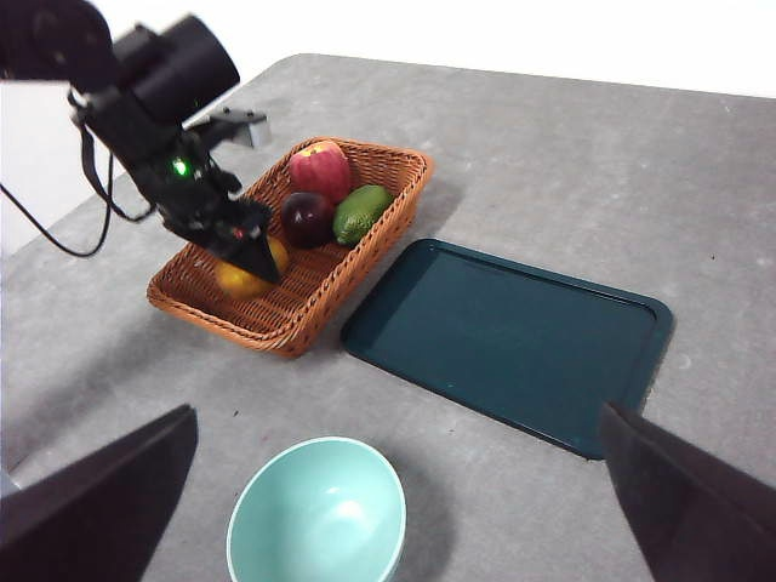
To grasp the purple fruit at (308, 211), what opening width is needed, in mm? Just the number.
54
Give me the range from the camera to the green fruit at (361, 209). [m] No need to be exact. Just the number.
0.57
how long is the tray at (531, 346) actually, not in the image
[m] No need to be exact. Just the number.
0.27
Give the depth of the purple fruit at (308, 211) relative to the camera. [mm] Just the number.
575
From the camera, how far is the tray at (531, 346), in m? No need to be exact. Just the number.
0.48
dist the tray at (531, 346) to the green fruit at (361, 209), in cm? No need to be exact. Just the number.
22
